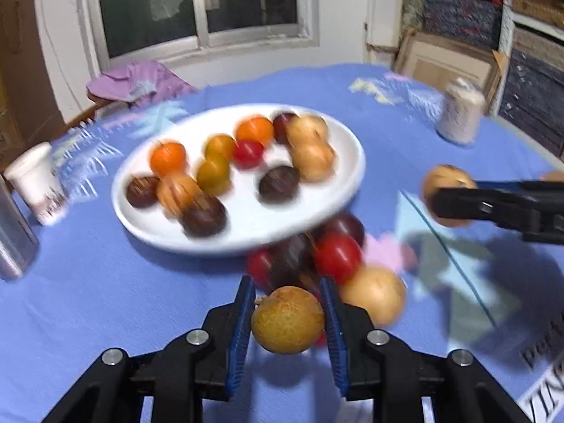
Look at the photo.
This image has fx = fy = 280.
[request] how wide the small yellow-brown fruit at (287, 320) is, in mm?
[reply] approx. 29mm
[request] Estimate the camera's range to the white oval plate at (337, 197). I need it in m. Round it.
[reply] approx. 0.21m
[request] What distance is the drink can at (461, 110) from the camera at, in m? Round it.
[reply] approx. 0.32m
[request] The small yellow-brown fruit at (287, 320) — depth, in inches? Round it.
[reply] approx. 4in
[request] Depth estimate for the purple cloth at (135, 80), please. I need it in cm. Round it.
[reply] approx. 89cm
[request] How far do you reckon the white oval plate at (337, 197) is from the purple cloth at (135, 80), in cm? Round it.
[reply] approx. 105cm
